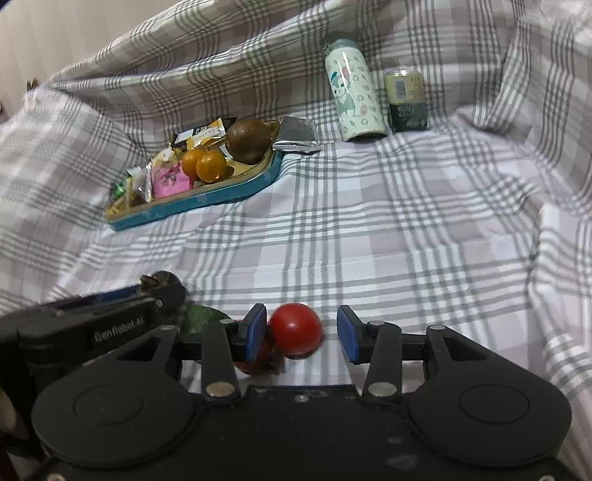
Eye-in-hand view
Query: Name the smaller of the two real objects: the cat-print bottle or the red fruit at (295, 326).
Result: the red fruit
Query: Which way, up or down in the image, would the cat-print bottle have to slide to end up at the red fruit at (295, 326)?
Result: down
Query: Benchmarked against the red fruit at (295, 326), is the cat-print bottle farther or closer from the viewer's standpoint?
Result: farther
